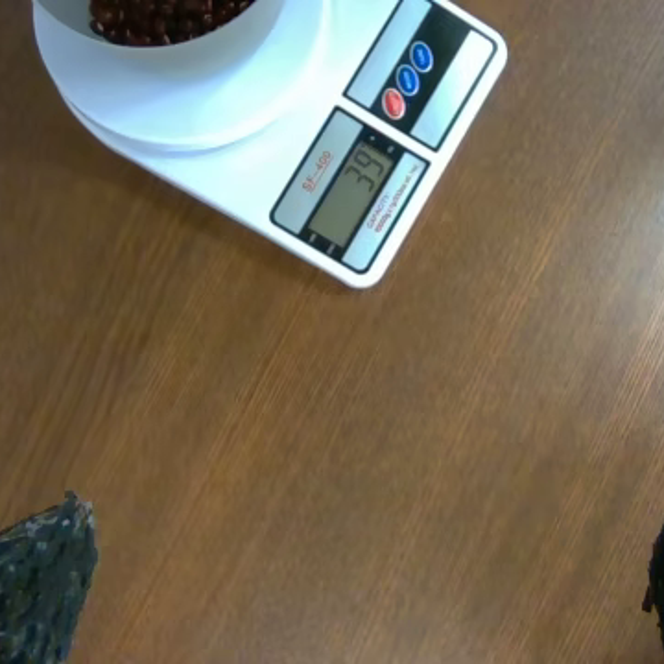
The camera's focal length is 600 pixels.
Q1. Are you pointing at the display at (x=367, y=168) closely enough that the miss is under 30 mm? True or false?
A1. True

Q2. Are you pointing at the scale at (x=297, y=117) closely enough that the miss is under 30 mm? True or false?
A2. False

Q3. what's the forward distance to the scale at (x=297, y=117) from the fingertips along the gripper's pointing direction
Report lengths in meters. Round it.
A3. 0.24 m

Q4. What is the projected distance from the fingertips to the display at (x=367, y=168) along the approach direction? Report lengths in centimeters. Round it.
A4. 23 cm

